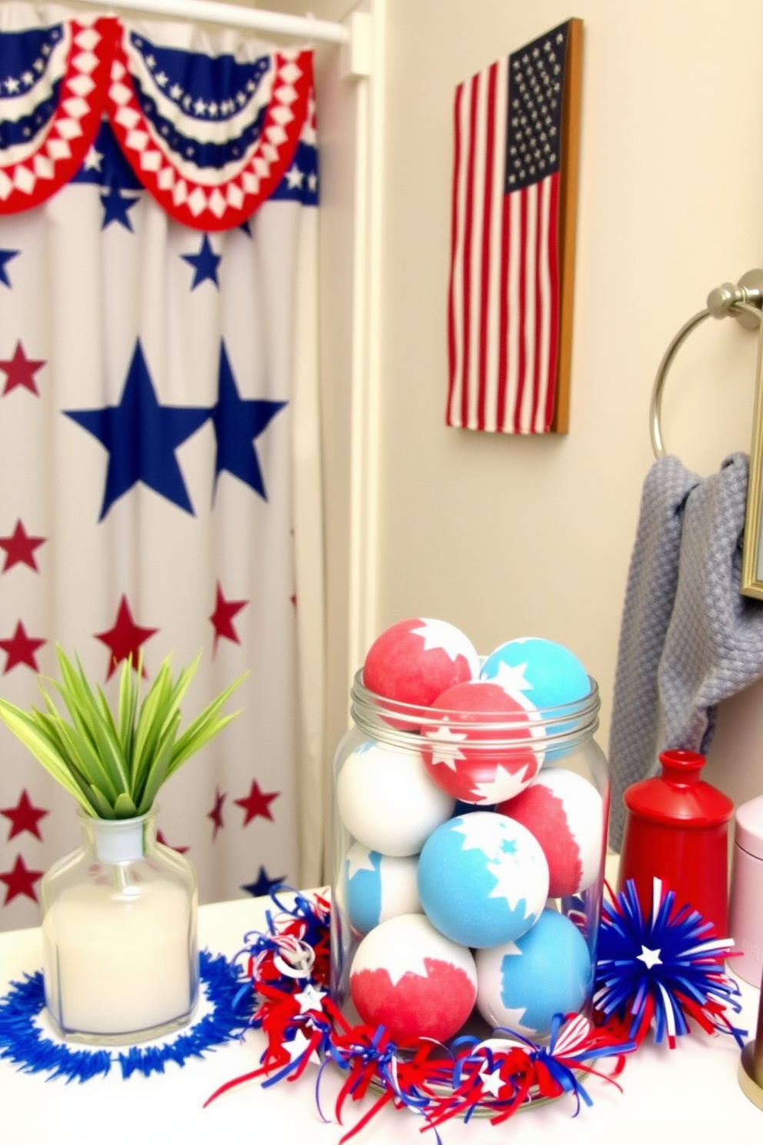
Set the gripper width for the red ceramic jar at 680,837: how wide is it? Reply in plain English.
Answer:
Looks like 7.6 centimetres.
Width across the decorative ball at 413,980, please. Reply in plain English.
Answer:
8.0 centimetres
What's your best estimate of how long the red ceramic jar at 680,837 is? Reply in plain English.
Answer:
Probably 13.7 centimetres.
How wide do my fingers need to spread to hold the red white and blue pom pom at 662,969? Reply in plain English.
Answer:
That'd be about 9.4 centimetres.
